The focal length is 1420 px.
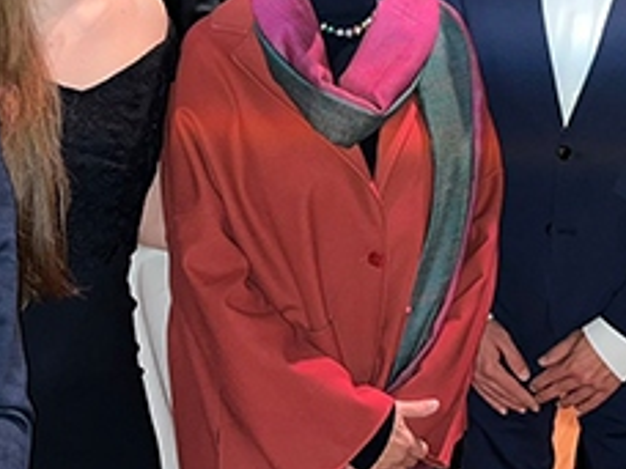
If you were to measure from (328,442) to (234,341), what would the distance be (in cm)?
20

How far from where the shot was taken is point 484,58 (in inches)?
93.2

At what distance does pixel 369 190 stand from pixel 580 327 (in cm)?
52

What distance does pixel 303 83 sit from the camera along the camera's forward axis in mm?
2023

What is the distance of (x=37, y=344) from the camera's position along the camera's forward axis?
203cm

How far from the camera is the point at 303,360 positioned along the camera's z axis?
2.09 meters

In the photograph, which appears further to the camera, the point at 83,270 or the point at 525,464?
the point at 525,464

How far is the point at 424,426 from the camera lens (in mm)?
2155

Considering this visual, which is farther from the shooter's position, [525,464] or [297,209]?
[525,464]

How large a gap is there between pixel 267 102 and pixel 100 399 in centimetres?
49

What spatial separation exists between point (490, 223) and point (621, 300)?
27 centimetres

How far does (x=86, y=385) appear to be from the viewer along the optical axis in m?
2.07

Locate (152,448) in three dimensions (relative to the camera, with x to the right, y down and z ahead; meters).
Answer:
(-0.24, 0.32, 2.19)

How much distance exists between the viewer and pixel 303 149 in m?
2.06

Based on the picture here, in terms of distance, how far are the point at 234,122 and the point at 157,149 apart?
0.53 ft

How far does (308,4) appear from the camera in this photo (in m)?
2.10

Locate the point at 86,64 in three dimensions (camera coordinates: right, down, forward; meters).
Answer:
(-0.33, -0.25, 2.08)

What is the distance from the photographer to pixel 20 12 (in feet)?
6.58

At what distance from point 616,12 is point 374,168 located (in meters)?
0.52

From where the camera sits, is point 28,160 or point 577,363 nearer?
point 28,160

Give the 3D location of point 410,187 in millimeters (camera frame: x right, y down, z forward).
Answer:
(146, -70, 2127)
